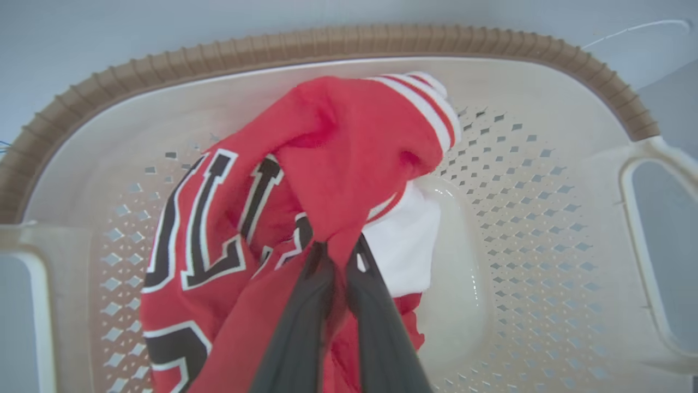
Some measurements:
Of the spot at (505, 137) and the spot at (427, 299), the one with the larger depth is the spot at (427, 299).
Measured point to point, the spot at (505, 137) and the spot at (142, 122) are 201 mm apart.
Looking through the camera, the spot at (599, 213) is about 139 mm away.
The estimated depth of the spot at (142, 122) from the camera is 119 mm.
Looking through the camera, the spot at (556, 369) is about 161 mm away.
